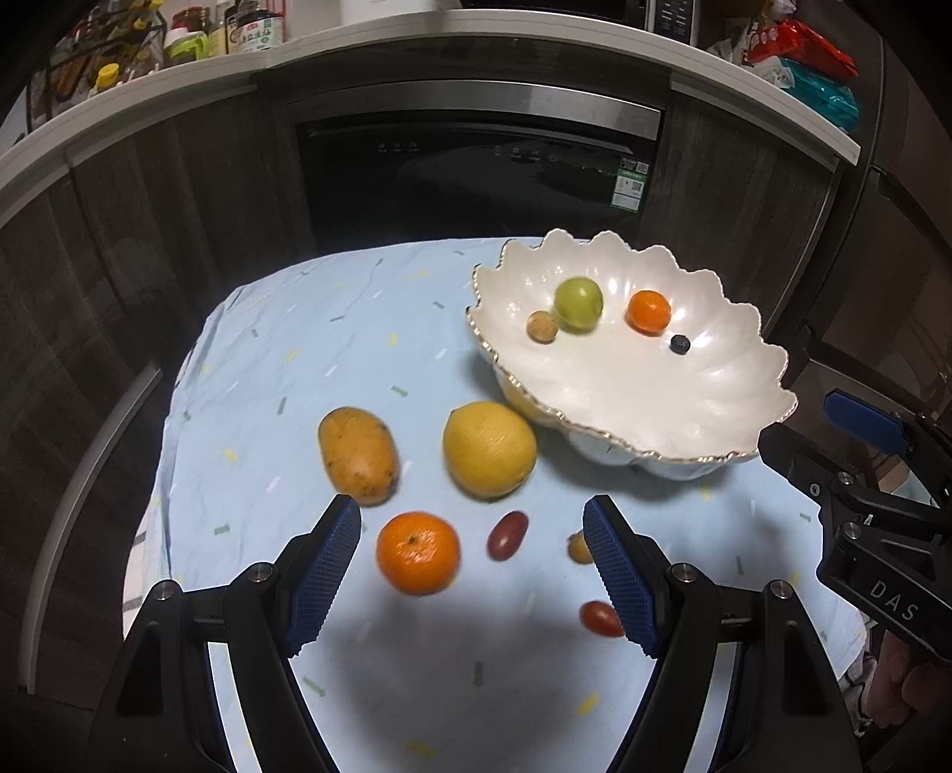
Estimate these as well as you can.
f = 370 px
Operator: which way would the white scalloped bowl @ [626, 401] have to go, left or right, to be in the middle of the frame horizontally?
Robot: left
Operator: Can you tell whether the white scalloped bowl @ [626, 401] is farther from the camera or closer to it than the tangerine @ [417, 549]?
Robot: farther
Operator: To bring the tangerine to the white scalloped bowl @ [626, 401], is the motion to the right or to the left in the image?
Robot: right
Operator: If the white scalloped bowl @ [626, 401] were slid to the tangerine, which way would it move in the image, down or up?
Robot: down
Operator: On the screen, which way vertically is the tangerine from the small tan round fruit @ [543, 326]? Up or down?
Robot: down
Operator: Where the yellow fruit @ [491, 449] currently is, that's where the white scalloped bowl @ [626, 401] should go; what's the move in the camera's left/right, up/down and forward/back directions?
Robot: 0.114 metres left, 0.028 metres down and 0.074 metres back
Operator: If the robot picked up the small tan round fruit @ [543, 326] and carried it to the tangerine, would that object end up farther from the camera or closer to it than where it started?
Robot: closer
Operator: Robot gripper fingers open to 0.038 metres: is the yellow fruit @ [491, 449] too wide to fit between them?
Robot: yes
